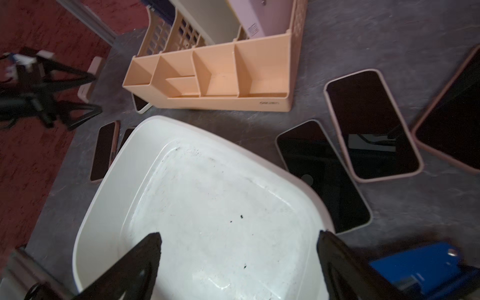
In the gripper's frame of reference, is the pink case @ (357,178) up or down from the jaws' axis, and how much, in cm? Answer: down 4.5 centimetres
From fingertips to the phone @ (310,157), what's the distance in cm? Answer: approx. 19.3 centimetres
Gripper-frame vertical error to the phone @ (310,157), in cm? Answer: down 3.7 centimetres
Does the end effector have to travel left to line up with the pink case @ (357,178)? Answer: no
